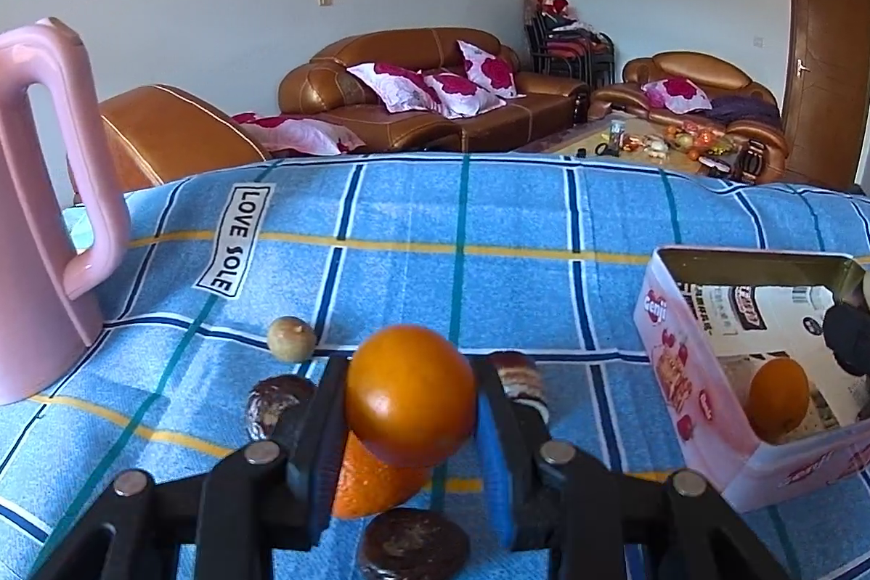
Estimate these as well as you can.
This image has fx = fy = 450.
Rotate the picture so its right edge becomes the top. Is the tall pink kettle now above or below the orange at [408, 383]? Below.
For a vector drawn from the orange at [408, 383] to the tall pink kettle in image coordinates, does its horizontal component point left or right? Left.
